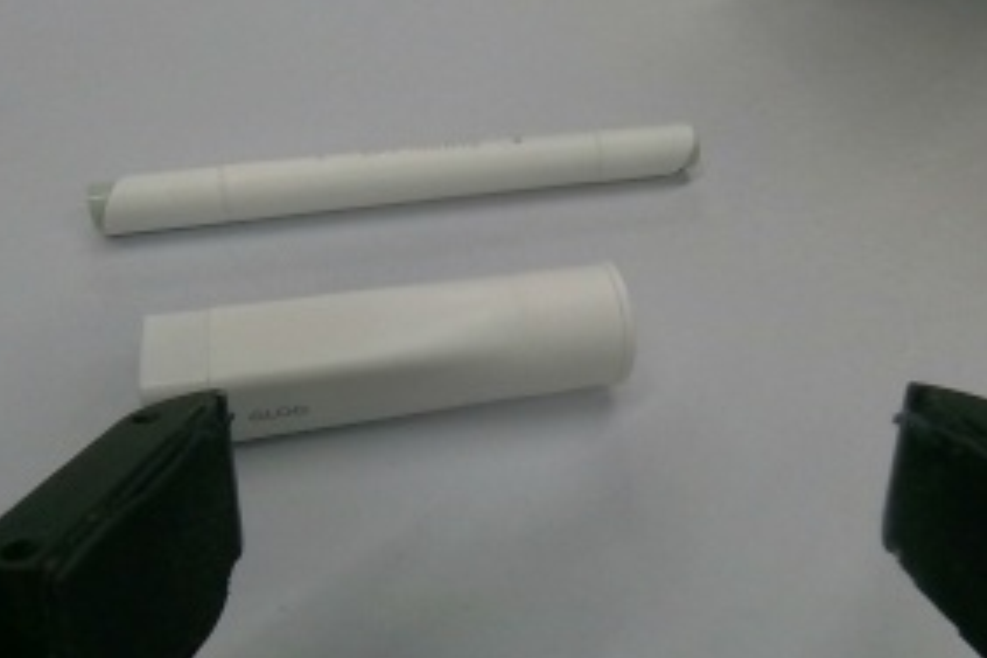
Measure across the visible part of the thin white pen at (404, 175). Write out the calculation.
True size ≈ 14.4 cm
Edges: (91, 208), (697, 146)
Size in pixels = √((697 − 91)² + (208 − 146)²) = 609 px
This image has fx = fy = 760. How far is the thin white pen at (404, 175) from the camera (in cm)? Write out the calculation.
Distance from the camera = focal length × true size ÷ size in pixels = 760 × 14.4 ÷ 609 = 18.0 cm
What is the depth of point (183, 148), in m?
0.190
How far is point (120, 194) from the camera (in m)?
0.165
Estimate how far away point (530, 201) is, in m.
0.189
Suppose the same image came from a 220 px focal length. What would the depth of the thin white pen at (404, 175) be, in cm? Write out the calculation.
Distance from the camera = focal length × true size ÷ size in pixels = 220 × 14.4 ÷ 609 = 5.2 cm
